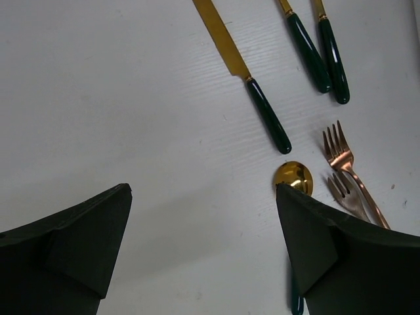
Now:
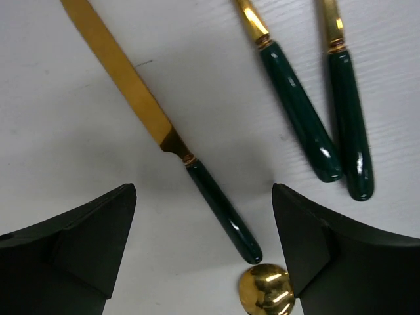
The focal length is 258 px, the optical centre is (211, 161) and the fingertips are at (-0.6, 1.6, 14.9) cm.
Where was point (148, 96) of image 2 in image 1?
[230, 41]
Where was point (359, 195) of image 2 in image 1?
[342, 100]
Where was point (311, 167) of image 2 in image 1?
[314, 87]
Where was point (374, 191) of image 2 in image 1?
[350, 97]
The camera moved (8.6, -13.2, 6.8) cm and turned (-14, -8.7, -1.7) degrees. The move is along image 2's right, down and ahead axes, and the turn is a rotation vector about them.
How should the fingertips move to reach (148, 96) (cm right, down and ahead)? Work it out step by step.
Match in image 1: (230, 41)
Lens distortion: small
Corrected for the turn = (230, 41) rotated by (14, 8.7, 1.7) degrees = (282, -51)
Parallax in y = -51 - 96 = -147 px
Pixels from centre = -51 - 161 = -212 px
Depth = (focal length × move down - pixels from centre × move ahead) / parallax = (258 × (-13.2) - (-212) × 6.8) / (-147) = (-3405.6 - (-1441.6)) / (-147) = -1964 / (-147) = 13.4 cm
Right of the camera = (x - centre x) × depth / focal length = (148 - 211) × 13.4 / 258 = -3.3 cm
Down from the camera = (y - centre y) × depth / focal length = (96 - 161) × 13.4 / 258 = -3.4 cm
Offset = (right, down, depth) - fingertips = (-3.3, -3.4, 13.4) - (-0.6, 1.6, 14.9) = (-2.7, -5.0, -1.5) cm
Would the fingertips close on that exact spot? no
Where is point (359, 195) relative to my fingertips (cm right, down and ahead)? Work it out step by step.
Match in image 1: (342, 100)
Lens distortion: small
Corrected for the turn = (342, 100) rotated by (14, 8.7, 1.7) degrees = (416, 23)
Parallax in y = 23 - 195 = -172 px
Pixels from centre = 23 - 161 = -138 px
Depth = (focal length × move down - pixels from centre × move ahead) / parallax = (258 × (-13.2) - (-138) × 6.8) / (-172) = (-3405.6 - (-938.4)) / (-172) = -2467.2 / (-172) = 14.3 cm
Right of the camera = (x - centre x) × depth / focal length = (359 - 211) × 14.3 / 258 = 8.2 cm
Down from the camera = (y - centre y) × depth / focal length = (195 - 161) × 14.3 / 258 = 1.9 cm
Offset = (right, down, depth) - fingertips = (8.2, 1.9, 14.3) - (-0.6, 1.6, 14.9) = (8.8, 0.3, -0.6) cm
Would the fingertips close on that exact spot? no
